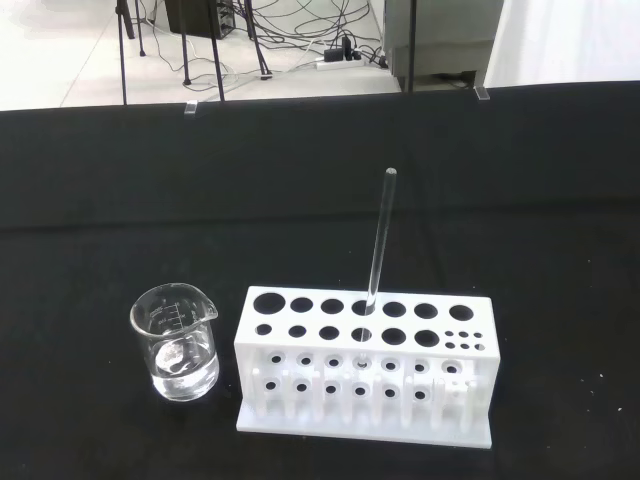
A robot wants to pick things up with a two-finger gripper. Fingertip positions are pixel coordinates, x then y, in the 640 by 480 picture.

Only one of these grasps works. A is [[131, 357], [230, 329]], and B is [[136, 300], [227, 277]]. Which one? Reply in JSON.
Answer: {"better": "A", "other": "misses"}

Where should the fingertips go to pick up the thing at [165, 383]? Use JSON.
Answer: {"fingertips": [[128, 344], [225, 315]]}

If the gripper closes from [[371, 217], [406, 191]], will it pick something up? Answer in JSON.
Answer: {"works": true}

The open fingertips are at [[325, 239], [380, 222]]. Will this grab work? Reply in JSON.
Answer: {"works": false, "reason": "finger_hits_object"}

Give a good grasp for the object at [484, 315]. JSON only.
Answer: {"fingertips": [[355, 201], [416, 216]]}

